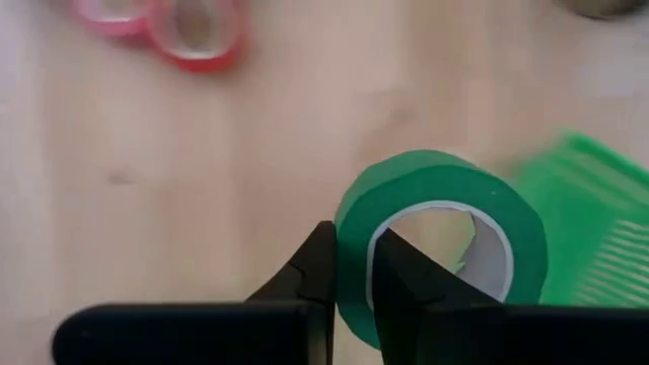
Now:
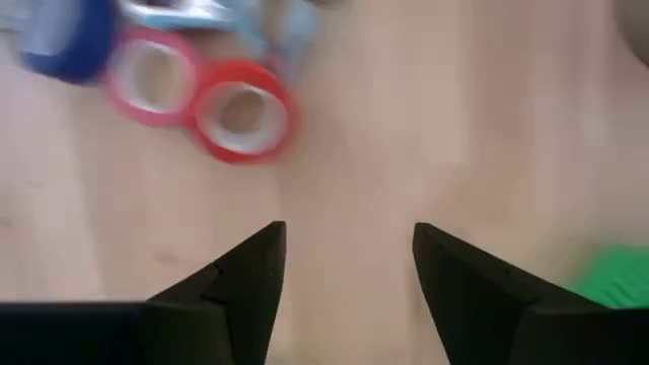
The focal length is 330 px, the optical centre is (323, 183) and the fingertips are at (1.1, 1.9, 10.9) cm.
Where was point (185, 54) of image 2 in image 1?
out of view
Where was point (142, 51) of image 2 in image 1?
out of view
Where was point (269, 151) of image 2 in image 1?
[218, 59]
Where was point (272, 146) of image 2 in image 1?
[221, 54]
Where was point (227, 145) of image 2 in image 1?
[178, 54]
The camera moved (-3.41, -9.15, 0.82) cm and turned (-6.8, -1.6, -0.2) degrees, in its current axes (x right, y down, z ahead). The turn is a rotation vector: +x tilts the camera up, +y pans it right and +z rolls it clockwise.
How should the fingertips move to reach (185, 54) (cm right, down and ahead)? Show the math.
Match in image 1: out of view, so can't triangulate
Depth ≈ 20.1 cm
Right of the camera = (x - centre x) · depth / focal length = (185 - 323) · 20.1 / 330 = -8.4 cm
Down from the camera = (y - centre y) · depth / focal length = (54 - 183) · 20.1 / 330 = -7.9 cm
From the fingertips = (right, down, depth) - fingertips = (-8.4, -7.9, 20.1) - (1.1, 1.9, 10.9) = (-9.5, -9.8, 9.2) cm
Would the fingertips close on that exact spot? no
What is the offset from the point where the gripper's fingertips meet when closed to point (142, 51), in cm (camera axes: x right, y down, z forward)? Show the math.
Match in image 1: out of view, so can't triangulate
Depth ≈ 20.9 cm
Right of the camera ≈ -11.6 cm
Down from the camera ≈ -8.5 cm
From the fingertips = (right, down, depth) - fingertips = (-11.6, -8.5, 20.9) - (1.1, 1.9, 10.9) = (-12.7, -10.4, 10.0) cm
Would the fingertips close on that exact spot? no
